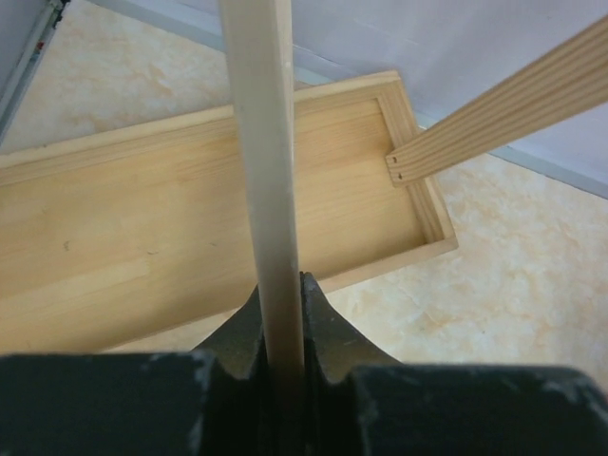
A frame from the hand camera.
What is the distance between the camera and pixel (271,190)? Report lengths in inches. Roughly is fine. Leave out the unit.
3
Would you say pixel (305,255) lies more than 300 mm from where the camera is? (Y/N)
Y.
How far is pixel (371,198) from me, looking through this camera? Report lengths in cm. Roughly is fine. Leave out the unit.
53
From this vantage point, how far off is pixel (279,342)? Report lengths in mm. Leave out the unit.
83
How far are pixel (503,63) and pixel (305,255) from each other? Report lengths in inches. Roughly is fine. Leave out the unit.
12
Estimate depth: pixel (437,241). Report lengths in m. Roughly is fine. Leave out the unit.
0.49
